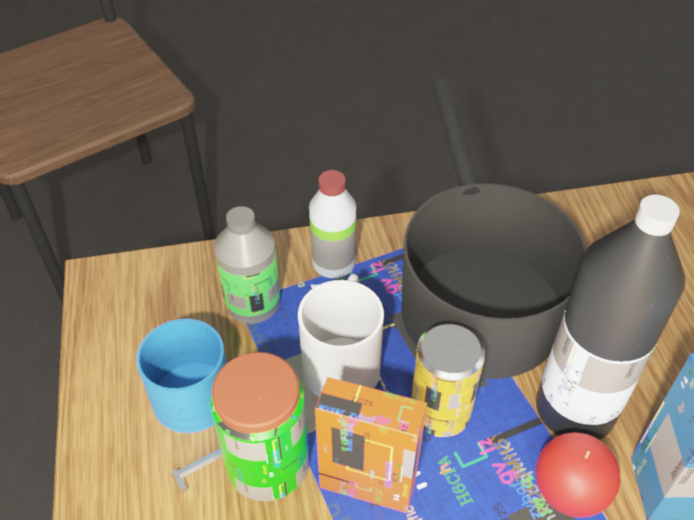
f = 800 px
The camera is separated from the bottle @ (x=247, y=268) by 34.4 in.
In camera coordinates, the mug @ (x=180, y=367) has a depth of 35.7 in.
In camera coordinates, the jar @ (x=261, y=425) has a depth of 27.4 in.
Of the spot at pixel (x=514, y=295) and the spot at pixel (x=219, y=424), the camera is farther from the spot at pixel (x=514, y=295).
The camera depth at the pot @ (x=488, y=262) is 39.7 in.
The estimated depth of the spot at pixel (x=158, y=261) from the camera is 40.0 in.
The distance separating the pot @ (x=488, y=262) and the jar @ (x=261, y=425) is roughly 16.8 in.
